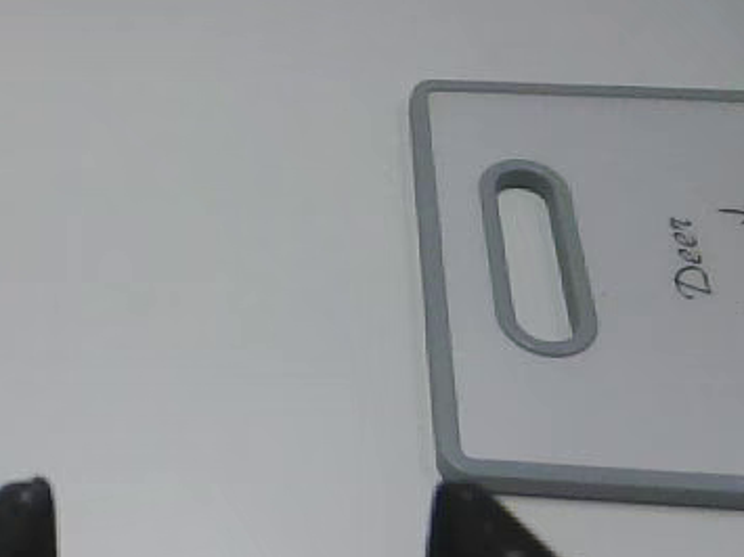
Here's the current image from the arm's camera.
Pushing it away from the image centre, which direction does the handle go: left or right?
right

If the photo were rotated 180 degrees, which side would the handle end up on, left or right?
left

